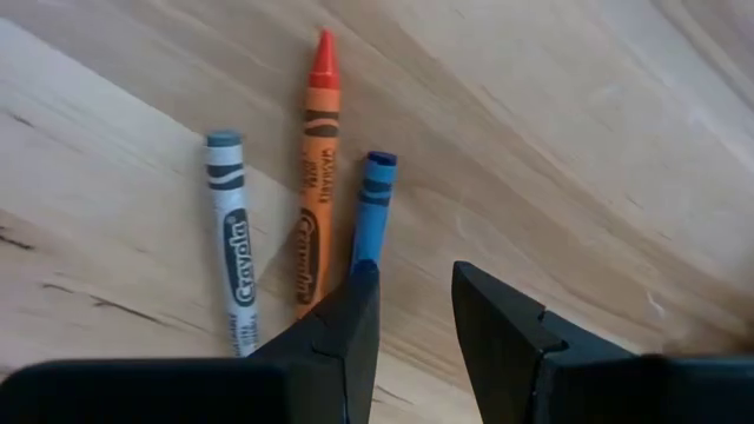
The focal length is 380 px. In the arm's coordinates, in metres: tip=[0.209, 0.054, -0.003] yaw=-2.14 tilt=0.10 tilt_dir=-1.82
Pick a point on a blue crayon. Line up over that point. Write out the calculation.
Blue crayon: at (375, 192)
Going straight down, the gripper lands at: (415, 260)
Gap right in the image ~ -0.013 m
Gap up in the image ~ 0.025 m
Image right, in the arm's axes = (cos(yaw), sin(yaw)) = (cos(-2.14), sin(-2.14)) = (-0.539, -0.842)
Image up, in the arm's axes = (-sin(yaw), cos(yaw)) = (0.842, -0.539)
Move = gap right * image right + gap up * image up = -0.013 * (-0.539, -0.842) + 0.025 * (0.842, -0.539) = (0.028, -0.003) m
Target = tip + move = (0.209, 0.054) + (0.028, -0.003) = (0.237, 0.051) m
Distance to move = sqrt(0.028**2 + (-0.003)**2) = 0.028 m
Lined up before moving (within 0.02 m)? 0.028 >= 0.02, so no
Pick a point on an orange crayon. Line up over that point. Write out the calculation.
Orange crayon: at (323, 93)
Going straight down, the gripper lands at: (415, 260)
Gap right in the image ~ -0.026 m
Gap up in the image ~ 0.050 m
Image right, in the arm's axes = (cos(yaw), sin(yaw)) = (cos(-2.14), sin(-2.14)) = (-0.539, -0.842)
Image up, in the arm's axes = (-sin(yaw), cos(yaw)) = (0.842, -0.539)
Move = gap right * image right + gap up * image up = -0.026 * (-0.539, -0.842) + 0.050 * (0.842, -0.539) = (0.056, -0.005) m
Target = tip + move = (0.209, 0.054) + (0.056, -0.005) = (0.265, 0.049) m
Distance to move = sqrt(0.056**2 + (-0.005)**2) = 0.056 m
Lined up before moving (within 0.02 m)? 0.056 >= 0.02, so no
